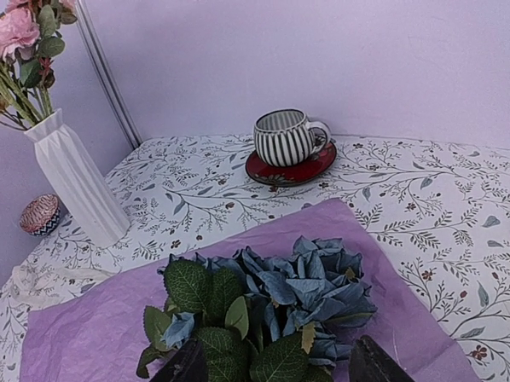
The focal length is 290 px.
Is the gripper going to be short of the grey striped mug @ (285, 140) even after moving 0.6 m in the direction it points?
=> No.
Find the left/right offset of the white vase @ (71, 170) relative to the tips of the gripper. Report lengths in metres.
=> 0.302 m left.
gripper pushed 0.1 m where it points... still short of the white vase @ (71, 170)?
=> Yes.
On which side, left or right, of the fingers is the grey striped mug @ (285, 140)?
=> Right.
